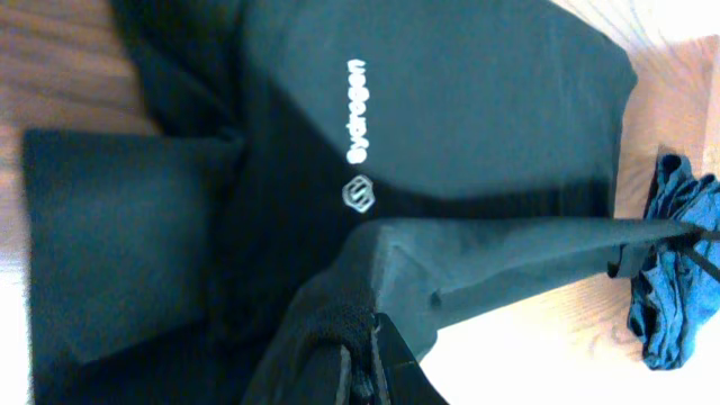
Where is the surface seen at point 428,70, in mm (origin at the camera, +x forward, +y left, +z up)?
(269, -48, 98)

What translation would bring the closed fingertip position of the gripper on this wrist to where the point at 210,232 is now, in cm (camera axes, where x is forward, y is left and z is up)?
(8.7, 7.5, 1.9)

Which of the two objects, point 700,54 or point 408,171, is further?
point 700,54

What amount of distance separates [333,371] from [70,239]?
0.142 metres

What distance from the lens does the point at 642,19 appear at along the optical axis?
500 millimetres

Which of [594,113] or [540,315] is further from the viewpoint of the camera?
[594,113]

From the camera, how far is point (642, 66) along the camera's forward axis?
0.517 m

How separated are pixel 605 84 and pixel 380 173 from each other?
0.358m

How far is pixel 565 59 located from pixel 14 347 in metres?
0.473

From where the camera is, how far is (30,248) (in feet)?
0.468

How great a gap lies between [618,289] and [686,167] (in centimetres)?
24.8

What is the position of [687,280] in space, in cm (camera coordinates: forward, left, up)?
(54.3, -48.8, -11.6)

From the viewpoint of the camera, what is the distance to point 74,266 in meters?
0.149

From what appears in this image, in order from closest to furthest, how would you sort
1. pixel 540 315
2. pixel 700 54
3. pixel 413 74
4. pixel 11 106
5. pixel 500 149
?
pixel 11 106 < pixel 413 74 < pixel 500 149 < pixel 540 315 < pixel 700 54

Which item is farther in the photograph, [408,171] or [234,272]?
[408,171]

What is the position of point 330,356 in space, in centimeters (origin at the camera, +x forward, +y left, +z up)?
(6.9, 0.6, -2.9)

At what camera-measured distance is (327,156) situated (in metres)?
0.220

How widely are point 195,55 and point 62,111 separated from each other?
6.0 centimetres

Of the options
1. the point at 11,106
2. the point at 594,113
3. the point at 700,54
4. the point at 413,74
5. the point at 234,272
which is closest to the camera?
the point at 11,106

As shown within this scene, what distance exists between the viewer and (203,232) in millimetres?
179

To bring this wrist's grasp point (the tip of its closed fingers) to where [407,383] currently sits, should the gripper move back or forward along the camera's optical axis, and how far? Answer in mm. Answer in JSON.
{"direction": "back", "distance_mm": 35}

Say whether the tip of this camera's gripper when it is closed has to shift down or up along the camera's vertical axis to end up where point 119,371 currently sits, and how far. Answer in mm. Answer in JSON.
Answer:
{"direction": "down", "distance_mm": 42}

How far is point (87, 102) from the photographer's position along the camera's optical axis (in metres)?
0.152

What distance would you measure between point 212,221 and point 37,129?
0.251 feet

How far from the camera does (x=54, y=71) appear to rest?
0.146 metres

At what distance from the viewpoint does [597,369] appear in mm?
505

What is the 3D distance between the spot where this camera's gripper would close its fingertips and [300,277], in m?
0.117
